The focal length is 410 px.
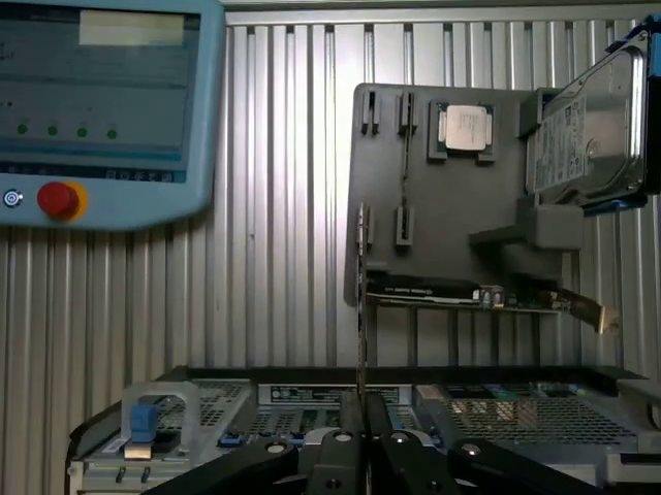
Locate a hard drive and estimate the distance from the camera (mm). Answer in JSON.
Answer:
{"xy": [589, 125], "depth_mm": 285}

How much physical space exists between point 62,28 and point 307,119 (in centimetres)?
24.7

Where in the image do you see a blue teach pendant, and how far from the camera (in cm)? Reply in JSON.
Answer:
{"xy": [103, 103], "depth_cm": 37.8}

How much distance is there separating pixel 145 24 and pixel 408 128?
26.8 cm

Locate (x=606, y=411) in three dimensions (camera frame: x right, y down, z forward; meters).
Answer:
(0.208, 0.120, 0.302)

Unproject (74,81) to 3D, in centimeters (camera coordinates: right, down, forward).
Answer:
(-24.1, -16.2, 38.0)

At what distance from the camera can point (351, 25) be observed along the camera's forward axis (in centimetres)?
40.9

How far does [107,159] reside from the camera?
1.225ft

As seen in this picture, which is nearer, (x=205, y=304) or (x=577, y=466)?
(x=577, y=466)

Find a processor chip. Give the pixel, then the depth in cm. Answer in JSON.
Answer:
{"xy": [461, 129], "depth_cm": 37.9}

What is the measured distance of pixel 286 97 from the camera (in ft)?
1.34

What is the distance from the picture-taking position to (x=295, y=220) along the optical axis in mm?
401

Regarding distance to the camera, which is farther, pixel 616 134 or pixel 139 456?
pixel 616 134

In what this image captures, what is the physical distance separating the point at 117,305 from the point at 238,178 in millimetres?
174

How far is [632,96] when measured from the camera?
0.807 ft

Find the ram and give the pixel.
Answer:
[363,310]

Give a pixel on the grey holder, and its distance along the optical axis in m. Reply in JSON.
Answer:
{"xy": [454, 237], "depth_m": 0.388}

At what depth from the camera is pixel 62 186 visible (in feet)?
1.15

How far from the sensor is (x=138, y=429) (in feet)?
0.77

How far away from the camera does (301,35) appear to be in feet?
1.34

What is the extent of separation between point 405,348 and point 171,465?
234 mm
